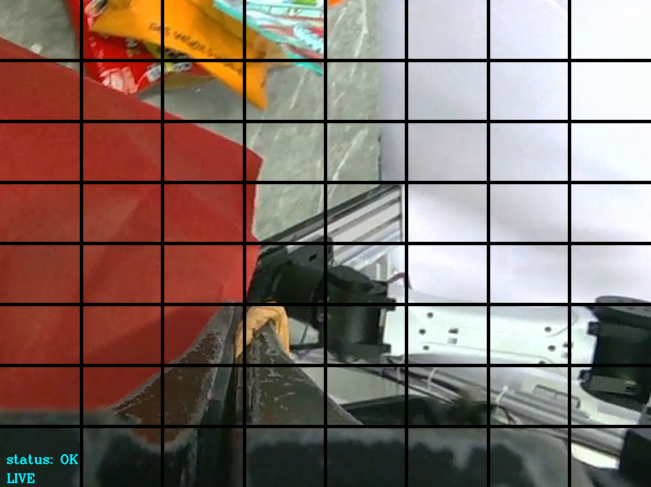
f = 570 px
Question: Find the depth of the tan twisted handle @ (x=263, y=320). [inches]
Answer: 5.1 in

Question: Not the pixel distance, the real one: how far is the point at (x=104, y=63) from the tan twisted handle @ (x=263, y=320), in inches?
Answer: 13.3 in

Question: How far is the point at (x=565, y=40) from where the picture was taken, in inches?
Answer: 26.9 in

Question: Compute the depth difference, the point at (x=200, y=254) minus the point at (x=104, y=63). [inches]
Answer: -9.2 in

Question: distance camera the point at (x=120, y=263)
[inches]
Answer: 6.3 in

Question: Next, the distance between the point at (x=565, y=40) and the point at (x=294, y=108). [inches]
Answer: 12.8 in

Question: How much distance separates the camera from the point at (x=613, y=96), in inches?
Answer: 26.6 in

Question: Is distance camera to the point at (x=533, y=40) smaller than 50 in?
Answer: yes

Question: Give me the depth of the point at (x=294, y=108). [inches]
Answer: 25.5 in

